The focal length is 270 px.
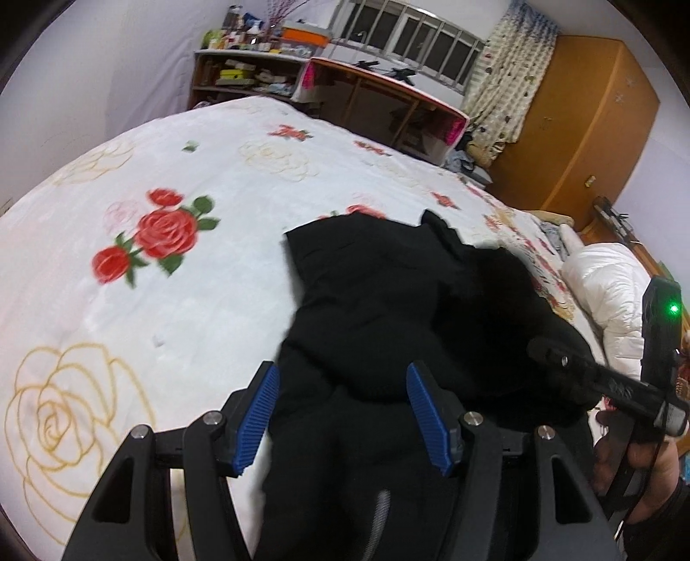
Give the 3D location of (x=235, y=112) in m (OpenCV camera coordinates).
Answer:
(-0.315, -0.546, 0.602)

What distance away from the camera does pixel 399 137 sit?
1.392 metres

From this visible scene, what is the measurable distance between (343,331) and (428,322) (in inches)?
3.81

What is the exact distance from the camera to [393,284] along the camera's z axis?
25.9cm

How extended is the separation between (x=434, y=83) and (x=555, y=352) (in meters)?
2.027

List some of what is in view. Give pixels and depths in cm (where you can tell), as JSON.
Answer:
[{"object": "patterned curtain", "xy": [509, 78]}, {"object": "white puffy jacket", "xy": [604, 285]}, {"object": "orange wardrobe", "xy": [591, 121]}, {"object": "wooden headboard shelf", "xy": [388, 104], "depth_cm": 146.3}, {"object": "grey zipper", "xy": [380, 518], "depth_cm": 13.2}, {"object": "large black garment", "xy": [388, 302], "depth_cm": 25.0}]

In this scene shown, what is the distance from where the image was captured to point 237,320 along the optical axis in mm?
234

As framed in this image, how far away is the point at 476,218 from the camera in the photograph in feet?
2.501

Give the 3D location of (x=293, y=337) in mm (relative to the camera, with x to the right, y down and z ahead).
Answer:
(-37, 32, 203)

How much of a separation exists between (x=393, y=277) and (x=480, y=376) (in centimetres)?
13.2

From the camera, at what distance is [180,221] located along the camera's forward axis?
279 mm

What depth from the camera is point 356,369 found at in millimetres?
197

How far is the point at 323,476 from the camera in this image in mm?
138

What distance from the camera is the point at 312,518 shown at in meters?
0.116

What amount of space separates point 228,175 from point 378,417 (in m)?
0.421

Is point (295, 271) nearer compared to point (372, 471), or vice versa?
point (372, 471)

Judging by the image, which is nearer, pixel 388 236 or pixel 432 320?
pixel 432 320

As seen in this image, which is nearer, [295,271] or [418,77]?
[295,271]
